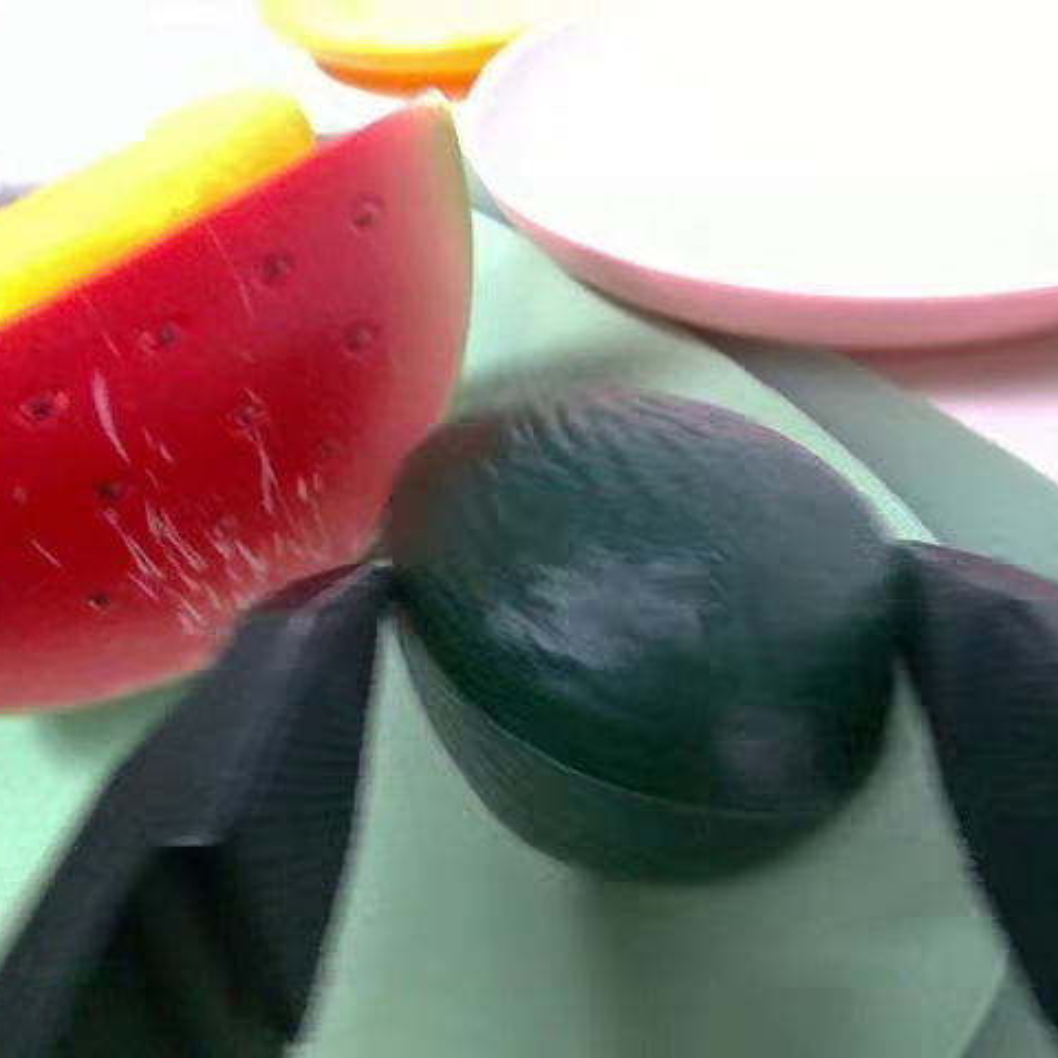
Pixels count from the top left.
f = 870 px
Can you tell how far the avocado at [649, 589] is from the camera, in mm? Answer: Close to 83 millimeters.
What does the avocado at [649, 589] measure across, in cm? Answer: I'd put it at 5.2 centimeters.
